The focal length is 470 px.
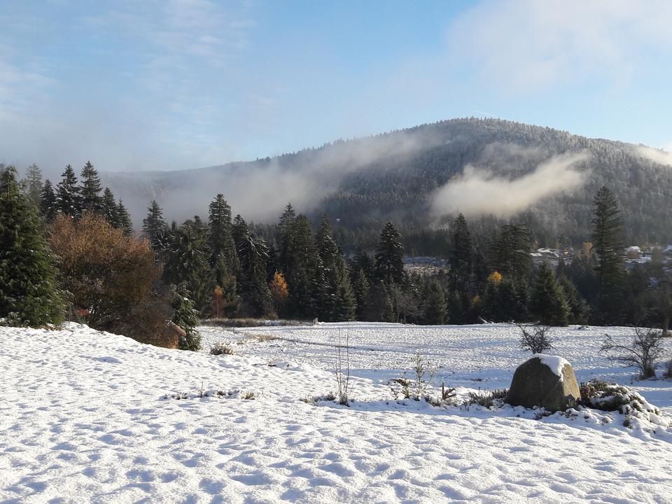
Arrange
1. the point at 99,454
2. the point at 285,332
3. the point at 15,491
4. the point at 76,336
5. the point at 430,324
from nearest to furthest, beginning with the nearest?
the point at 15,491
the point at 99,454
the point at 76,336
the point at 285,332
the point at 430,324

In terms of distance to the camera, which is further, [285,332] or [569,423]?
[285,332]

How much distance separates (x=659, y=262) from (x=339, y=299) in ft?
163

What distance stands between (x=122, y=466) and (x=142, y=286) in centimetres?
2101

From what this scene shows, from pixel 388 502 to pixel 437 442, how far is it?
229cm

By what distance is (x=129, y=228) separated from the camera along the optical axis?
193 ft

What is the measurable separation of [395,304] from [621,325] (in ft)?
81.0

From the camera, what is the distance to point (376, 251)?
215 ft

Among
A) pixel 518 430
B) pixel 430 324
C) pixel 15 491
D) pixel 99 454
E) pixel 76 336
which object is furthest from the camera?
pixel 430 324

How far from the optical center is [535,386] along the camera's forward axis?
9.18 metres

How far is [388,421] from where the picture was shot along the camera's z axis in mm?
7622

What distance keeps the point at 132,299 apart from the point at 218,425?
19266 mm

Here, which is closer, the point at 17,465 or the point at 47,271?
the point at 17,465

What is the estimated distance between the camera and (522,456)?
5888 millimetres

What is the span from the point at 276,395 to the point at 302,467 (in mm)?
4609

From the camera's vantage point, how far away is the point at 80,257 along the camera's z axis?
79.6 ft

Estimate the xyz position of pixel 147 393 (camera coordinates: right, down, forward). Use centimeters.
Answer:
(-359, 269, 888)

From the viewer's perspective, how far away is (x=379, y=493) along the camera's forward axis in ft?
14.3

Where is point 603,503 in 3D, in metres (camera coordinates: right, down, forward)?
(2.41, 2.28, 4.42)

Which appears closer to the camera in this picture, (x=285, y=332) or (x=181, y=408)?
(x=181, y=408)

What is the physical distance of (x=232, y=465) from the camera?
4.98m

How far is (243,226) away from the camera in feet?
215

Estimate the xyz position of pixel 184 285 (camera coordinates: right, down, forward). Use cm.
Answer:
(-889, 196, 2742)
